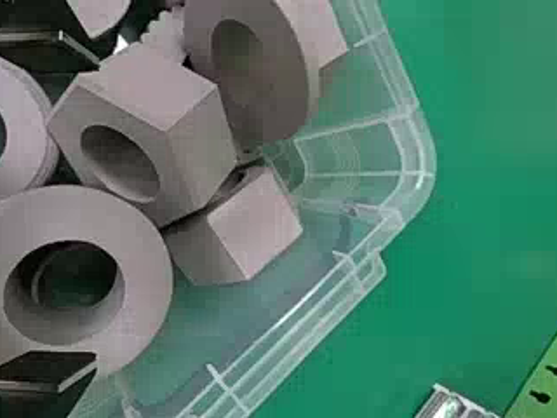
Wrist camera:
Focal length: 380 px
Along the camera's viewing axis, the point at column 554, row 256 is 57.0 centimeters out.
The picture puts the point at column 155, row 328 at a depth of 19.4 centimeters.
Comparing the point at column 402, row 269 and the point at column 369, row 176, the more distant object is the point at column 402, row 269.
Looking at the point at column 463, row 223 and the point at column 110, row 277, what sits nearer the lens is the point at column 110, row 277.
The camera sees the point at column 251, row 391 at a depth of 18.8 centimeters.
Going straight from the point at column 155, row 328 to the point at column 554, row 256 covers 61.8 centimeters.
A string stretched from the point at column 369, row 176 to the point at column 110, row 277 would measure 18.8 centimeters.
